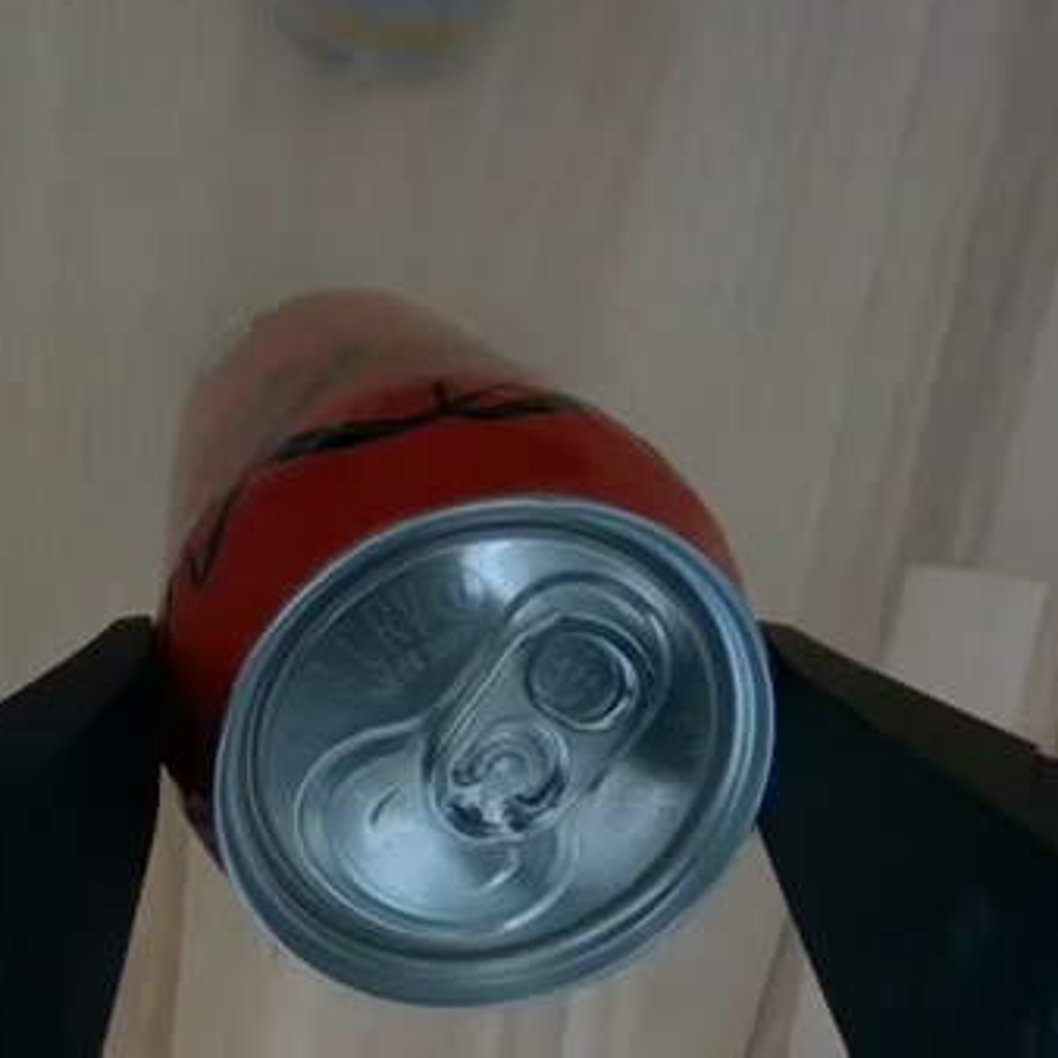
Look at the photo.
What is the depth value of the silver can located at x=499, y=740? Answer in metres.
approx. 0.088 m
The silver can located at x=499, y=740 is how far from the red can located at x=430, y=524? Answer in metres.
approx. 0.021 m
Would the silver can located at x=499, y=740 make it through a 0.094 m-wide passage? Write 1 for yes and 0 for no.
1
